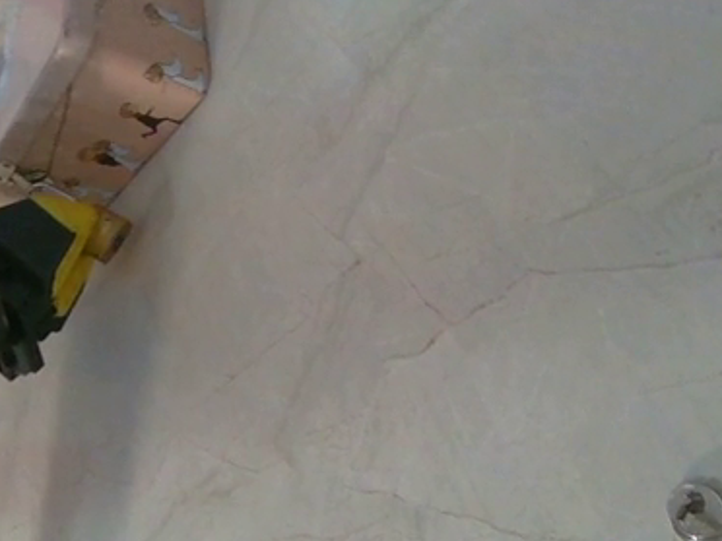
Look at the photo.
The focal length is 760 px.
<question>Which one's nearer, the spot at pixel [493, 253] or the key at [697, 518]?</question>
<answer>key at [697, 518]</answer>
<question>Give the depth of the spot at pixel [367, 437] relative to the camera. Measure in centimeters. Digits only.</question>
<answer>29.0</answer>
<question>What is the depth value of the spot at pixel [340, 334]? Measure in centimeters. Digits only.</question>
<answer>31.4</answer>
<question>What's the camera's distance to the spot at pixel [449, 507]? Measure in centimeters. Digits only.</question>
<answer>25.6</answer>
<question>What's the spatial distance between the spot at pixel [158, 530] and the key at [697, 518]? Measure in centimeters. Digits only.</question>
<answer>28.2</answer>
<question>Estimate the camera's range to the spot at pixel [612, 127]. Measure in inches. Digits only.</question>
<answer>9.6</answer>
